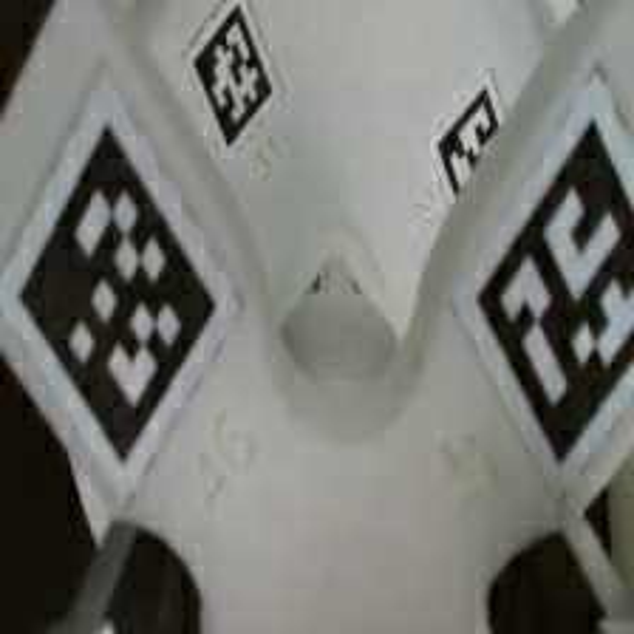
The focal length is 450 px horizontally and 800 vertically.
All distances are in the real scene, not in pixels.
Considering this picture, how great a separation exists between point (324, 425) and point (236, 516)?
0.015 metres

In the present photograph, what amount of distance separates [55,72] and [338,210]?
0.390 feet

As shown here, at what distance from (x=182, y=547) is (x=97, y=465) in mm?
14

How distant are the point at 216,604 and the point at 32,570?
17.0 centimetres

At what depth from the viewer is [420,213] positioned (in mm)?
170

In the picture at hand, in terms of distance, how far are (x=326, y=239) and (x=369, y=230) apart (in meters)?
0.017

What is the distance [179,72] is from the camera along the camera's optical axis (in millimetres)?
163

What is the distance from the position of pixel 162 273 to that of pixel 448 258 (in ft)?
0.129

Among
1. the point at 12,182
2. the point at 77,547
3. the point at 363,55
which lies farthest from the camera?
the point at 77,547

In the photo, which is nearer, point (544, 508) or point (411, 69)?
point (544, 508)

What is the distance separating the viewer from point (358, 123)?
164 mm

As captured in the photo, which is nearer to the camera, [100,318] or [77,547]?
[100,318]

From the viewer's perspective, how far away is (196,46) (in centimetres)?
16.1

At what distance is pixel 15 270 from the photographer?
0.061 meters

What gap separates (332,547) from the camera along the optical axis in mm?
68

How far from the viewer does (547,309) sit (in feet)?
0.197

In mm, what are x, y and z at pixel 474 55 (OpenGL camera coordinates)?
(54, 52, -160)

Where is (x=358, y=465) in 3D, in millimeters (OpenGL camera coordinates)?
(5, -13, -65)

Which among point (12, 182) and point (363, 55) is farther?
point (363, 55)

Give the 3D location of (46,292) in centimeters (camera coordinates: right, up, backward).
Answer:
(-3.8, 0.1, -6.2)

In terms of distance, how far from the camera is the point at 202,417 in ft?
0.209

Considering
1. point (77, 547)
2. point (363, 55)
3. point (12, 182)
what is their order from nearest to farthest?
point (12, 182) < point (363, 55) < point (77, 547)

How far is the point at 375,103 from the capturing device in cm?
16.3
